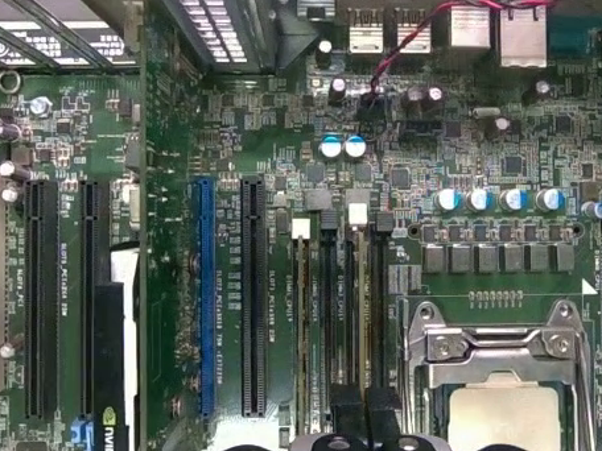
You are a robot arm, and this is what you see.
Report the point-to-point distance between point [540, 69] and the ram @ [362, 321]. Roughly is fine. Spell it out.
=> eleven centimetres
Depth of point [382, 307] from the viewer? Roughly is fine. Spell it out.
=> twenty centimetres
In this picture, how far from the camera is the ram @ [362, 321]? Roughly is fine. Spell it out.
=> twenty centimetres
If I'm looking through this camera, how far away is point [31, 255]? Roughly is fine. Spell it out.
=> twenty centimetres
